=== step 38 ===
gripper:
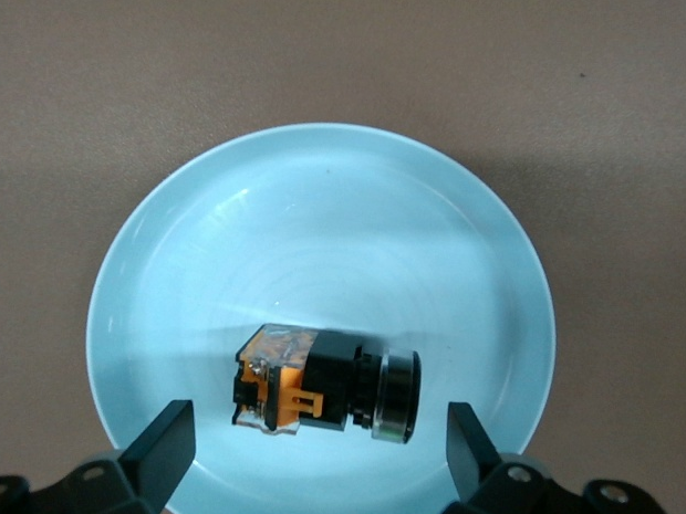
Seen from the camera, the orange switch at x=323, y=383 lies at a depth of 15.3 centimetres.
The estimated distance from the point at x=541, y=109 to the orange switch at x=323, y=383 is 13.9 centimetres.
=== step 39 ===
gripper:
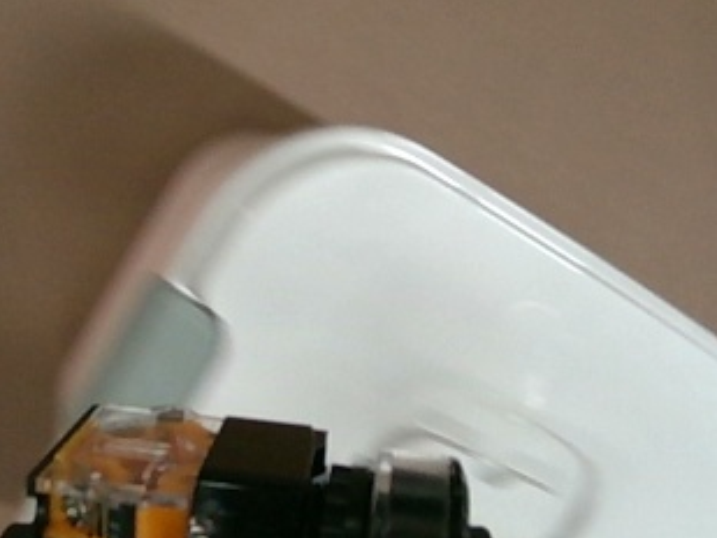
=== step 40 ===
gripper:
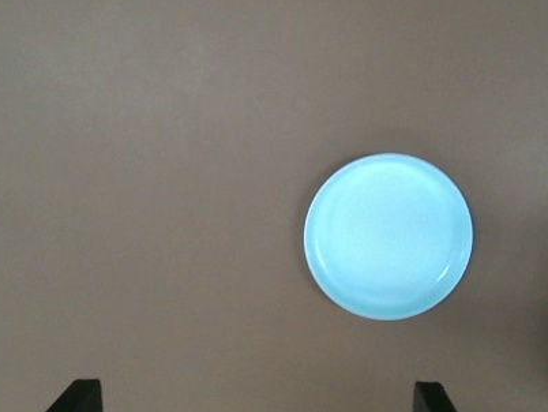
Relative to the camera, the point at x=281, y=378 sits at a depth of 63.2 centimetres.
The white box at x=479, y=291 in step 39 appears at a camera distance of 34.6 centimetres.
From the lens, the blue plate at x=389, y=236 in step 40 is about 59.6 centimetres away.
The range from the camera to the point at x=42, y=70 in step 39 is 40.7 centimetres.
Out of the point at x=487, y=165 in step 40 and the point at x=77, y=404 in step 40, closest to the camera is the point at x=77, y=404 in step 40.
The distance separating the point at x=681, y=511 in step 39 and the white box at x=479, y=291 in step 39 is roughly 17.0 centimetres.
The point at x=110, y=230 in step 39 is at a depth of 44.3 centimetres.
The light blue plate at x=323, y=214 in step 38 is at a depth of 17.2 centimetres.
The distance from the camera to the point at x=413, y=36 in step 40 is 57.8 centimetres.
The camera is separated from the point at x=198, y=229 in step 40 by 62.3 centimetres.
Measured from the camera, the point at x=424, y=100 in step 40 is 58.4 centimetres away.
